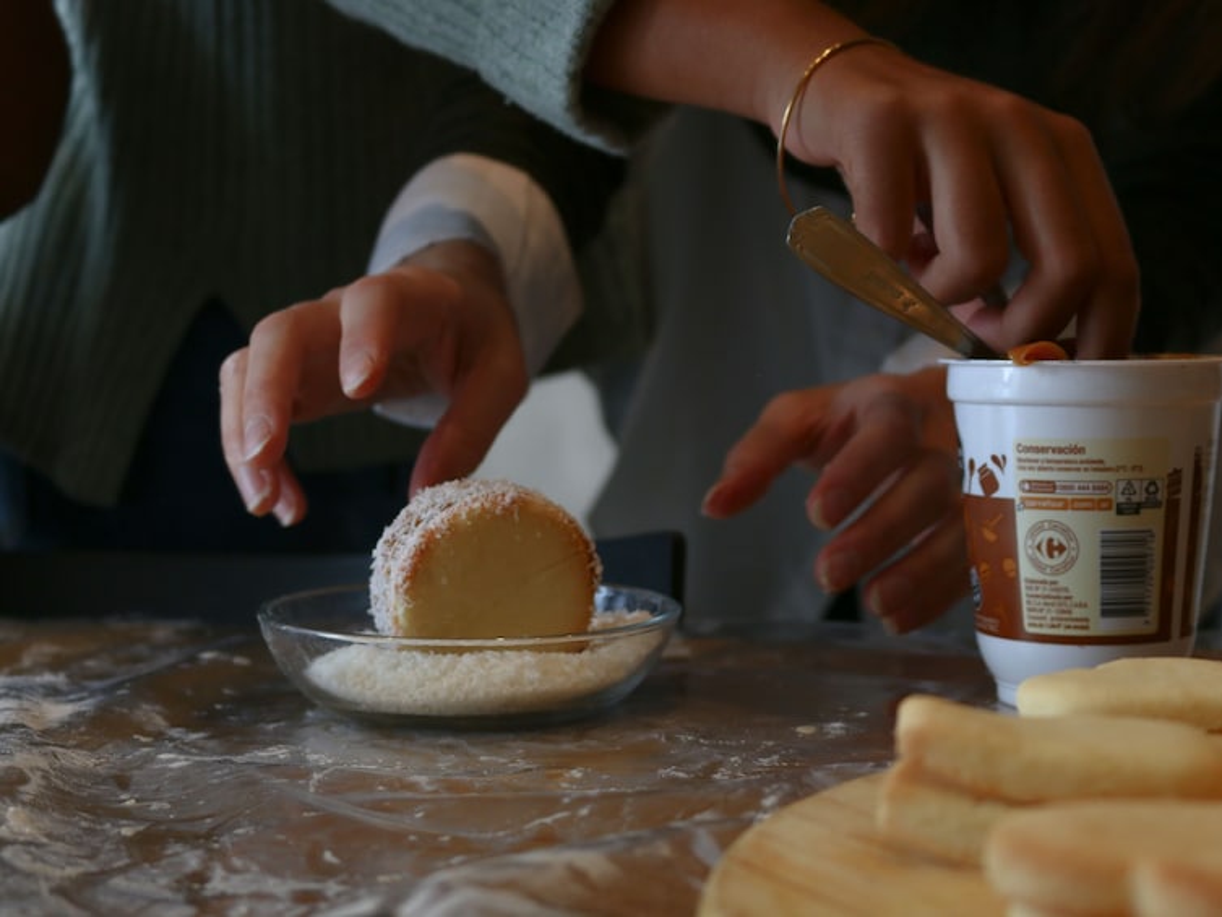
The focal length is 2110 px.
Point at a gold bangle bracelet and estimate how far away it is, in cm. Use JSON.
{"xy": [797, 99], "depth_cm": 73.8}
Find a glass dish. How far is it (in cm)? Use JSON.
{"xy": [463, 666], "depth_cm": 67.2}
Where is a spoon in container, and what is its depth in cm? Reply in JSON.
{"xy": [877, 279], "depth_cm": 70.3}
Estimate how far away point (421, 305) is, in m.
0.83
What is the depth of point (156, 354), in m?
1.08
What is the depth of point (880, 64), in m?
0.73
